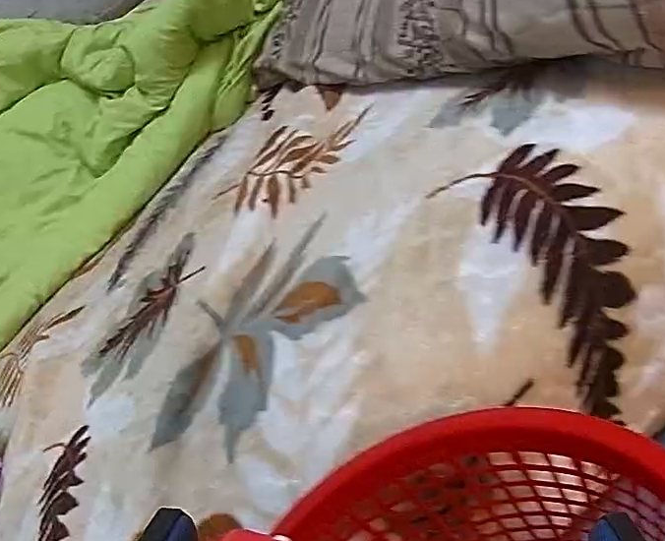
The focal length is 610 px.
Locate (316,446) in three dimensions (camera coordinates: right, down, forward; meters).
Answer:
(-0.008, 0.082, 0.275)

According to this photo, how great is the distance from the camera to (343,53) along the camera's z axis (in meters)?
0.56

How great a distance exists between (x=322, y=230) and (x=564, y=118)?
170mm

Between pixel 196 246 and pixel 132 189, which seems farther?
pixel 132 189

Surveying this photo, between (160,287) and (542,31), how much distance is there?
14.32 inches

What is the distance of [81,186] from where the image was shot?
0.78 meters

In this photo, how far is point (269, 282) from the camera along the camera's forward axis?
0.39 metres

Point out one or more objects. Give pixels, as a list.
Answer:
- round red mesh basket (561, 445)

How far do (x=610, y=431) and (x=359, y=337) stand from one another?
0.15 metres

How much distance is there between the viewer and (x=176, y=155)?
71.5 centimetres

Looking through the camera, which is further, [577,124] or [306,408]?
[577,124]

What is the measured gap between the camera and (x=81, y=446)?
394 mm

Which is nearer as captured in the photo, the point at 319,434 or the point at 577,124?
the point at 319,434

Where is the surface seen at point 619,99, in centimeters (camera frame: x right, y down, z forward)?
(16.6, -10.7, 32.1)

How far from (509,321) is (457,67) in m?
0.25

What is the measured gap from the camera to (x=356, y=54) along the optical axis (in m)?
0.54

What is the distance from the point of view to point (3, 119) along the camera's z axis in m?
0.80

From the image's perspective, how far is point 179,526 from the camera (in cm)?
10.5
